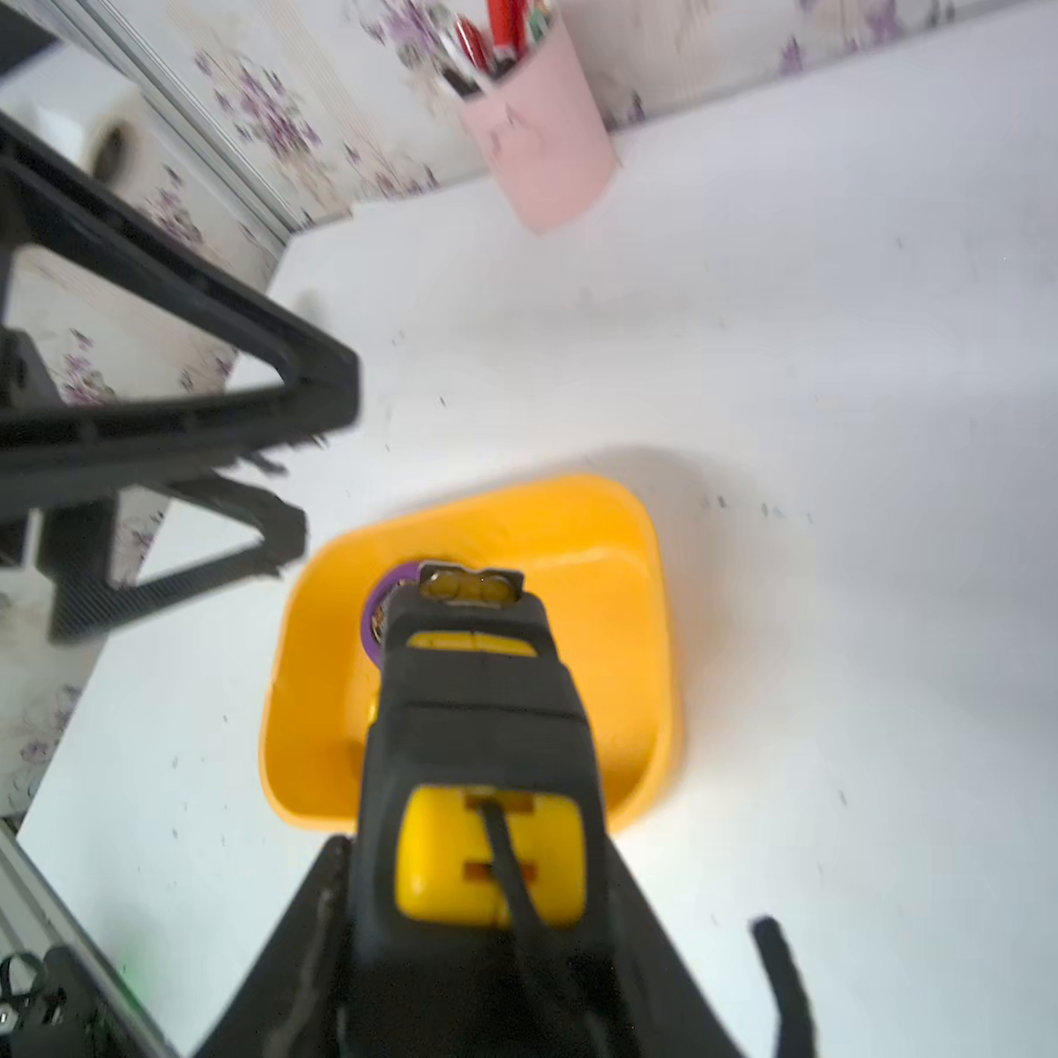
Q: 20 centimeters of clearance, enough for the pen cup?
A: Yes
Q: Depth estimate for the pen cup, please. A rough figure will do.
A: 43 centimeters
